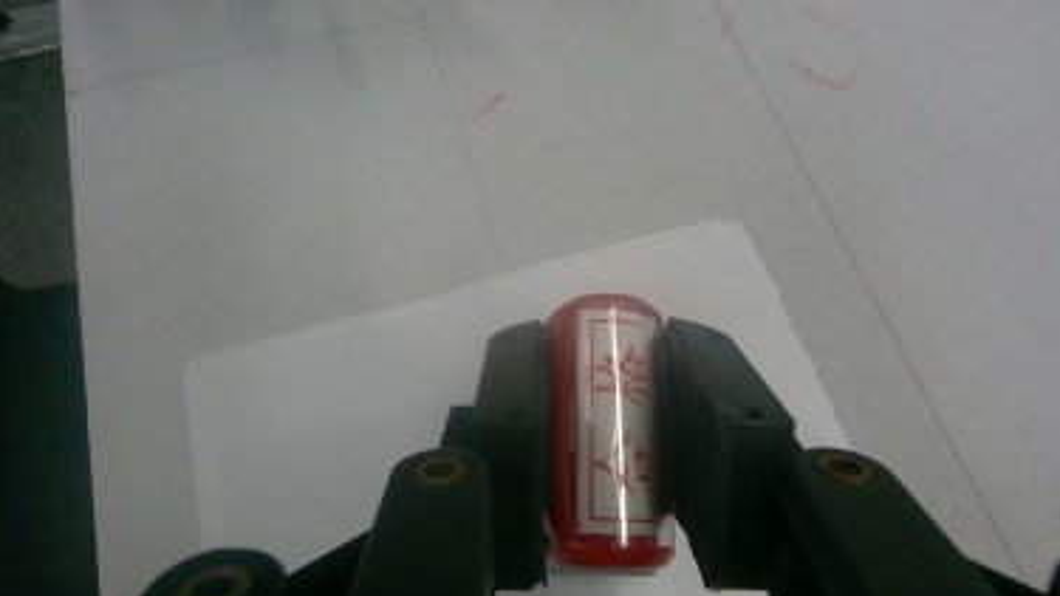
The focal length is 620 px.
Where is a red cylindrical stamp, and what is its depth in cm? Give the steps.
Position in the image: (606, 515)
Edge pixels: (610, 295), (610, 566)
Size in pixels = 566 − 295 = 271 px
Physical size ≈ 4.0 cm
Depth = focal length × physical size ÷ size in pixels = 620 × 4.0 ÷ 271 = 9.2 cm
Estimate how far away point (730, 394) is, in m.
0.08
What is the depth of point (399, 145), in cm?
17.5
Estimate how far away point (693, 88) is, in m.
0.18
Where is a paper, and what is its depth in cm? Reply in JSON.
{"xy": [320, 402], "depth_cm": 14.8}
